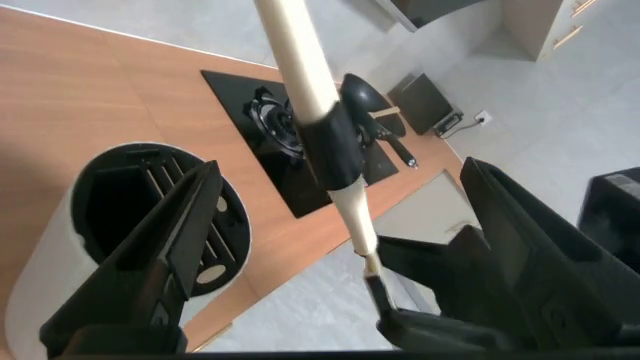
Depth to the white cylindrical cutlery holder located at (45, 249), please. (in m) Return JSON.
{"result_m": 0.24}

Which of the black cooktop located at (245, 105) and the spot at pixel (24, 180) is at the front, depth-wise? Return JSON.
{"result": "spot at pixel (24, 180)"}

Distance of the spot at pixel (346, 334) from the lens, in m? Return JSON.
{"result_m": 1.74}

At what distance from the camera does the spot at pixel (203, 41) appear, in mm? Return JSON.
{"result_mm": 809}

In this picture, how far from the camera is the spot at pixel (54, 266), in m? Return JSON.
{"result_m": 0.23}

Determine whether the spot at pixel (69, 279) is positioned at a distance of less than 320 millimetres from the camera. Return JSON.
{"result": true}

